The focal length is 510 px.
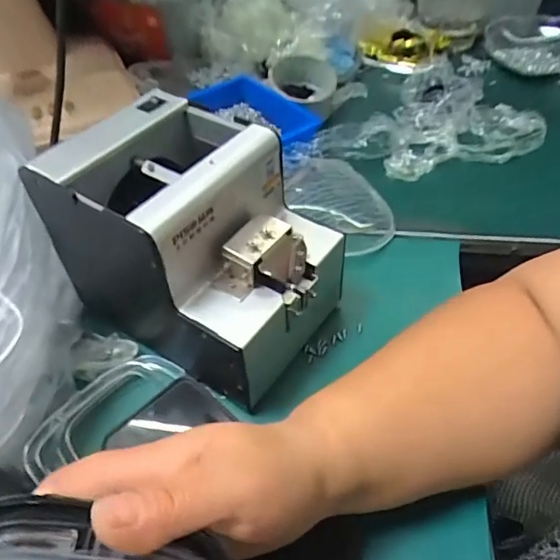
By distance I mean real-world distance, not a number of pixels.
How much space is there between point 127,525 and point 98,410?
0.711ft

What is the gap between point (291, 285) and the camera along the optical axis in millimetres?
349

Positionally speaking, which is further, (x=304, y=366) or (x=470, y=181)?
(x=470, y=181)

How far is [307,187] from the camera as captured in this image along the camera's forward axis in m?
0.500

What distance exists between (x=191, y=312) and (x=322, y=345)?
11.9 centimetres

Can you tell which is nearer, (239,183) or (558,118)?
(239,183)

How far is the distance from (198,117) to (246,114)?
0.822 feet

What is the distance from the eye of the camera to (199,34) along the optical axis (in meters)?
0.676

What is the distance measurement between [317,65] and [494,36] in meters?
0.292

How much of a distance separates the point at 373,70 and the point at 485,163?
0.823ft

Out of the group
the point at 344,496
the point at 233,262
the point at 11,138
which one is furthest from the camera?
the point at 11,138

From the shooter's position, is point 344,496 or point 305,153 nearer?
point 344,496

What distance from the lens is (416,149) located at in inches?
22.75

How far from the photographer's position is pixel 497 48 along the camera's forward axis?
2.407 feet

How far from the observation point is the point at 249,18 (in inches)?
26.21

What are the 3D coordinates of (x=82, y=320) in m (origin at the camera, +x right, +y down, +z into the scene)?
(-0.168, 0.034, 0.436)

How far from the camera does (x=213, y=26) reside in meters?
0.674

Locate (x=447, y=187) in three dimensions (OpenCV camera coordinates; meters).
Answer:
(0.184, -0.102, 0.563)

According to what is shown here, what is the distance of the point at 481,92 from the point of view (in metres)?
0.627

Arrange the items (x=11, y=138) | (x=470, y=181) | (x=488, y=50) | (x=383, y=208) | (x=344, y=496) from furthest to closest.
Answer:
(x=488, y=50)
(x=470, y=181)
(x=383, y=208)
(x=11, y=138)
(x=344, y=496)

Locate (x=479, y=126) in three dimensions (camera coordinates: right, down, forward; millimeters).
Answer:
(233, -180, 598)

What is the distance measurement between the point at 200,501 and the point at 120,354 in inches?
8.44

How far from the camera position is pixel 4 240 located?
0.309 metres
